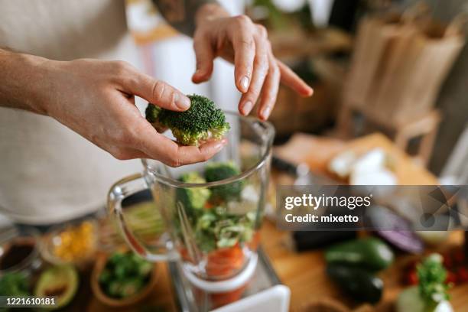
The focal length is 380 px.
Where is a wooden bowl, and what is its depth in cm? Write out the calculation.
Location: (115, 300)
Edges: (91, 279), (148, 294)
Apparent span = √((148 − 91)² + (294 − 279)²) = 59 px
Real span ≈ 9.2 cm
Depth = focal length × real span / apparent span = 380 × 9.2 / 59 = 59.3 cm
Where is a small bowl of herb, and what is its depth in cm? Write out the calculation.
Location: (122, 278)
Edges: (91, 282), (156, 275)
Apparent span = √((156 − 91)² + (282 − 275)²) = 65 px
Real span ≈ 10.4 cm
Depth = focal length × real span / apparent span = 380 × 10.4 / 65 = 60.8 cm
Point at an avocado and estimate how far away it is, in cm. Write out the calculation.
Location: (362, 254)
Edges: (325, 252), (394, 255)
Apparent span = √((394 − 325)² + (255 − 252)²) = 69 px
Real span ≈ 10.9 cm
Depth = focal length × real span / apparent span = 380 × 10.9 / 69 = 60.0 cm
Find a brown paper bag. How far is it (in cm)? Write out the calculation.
Location: (401, 63)
Edges: (352, 106), (460, 19)
Apparent span = √((460 − 352)² + (106 − 19)²) = 139 px
Real span ≈ 41.3 cm
Depth = focal length × real span / apparent span = 380 × 41.3 / 139 = 112.9 cm
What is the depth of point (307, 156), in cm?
91.1
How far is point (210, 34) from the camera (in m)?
0.484
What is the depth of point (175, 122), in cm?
38.5
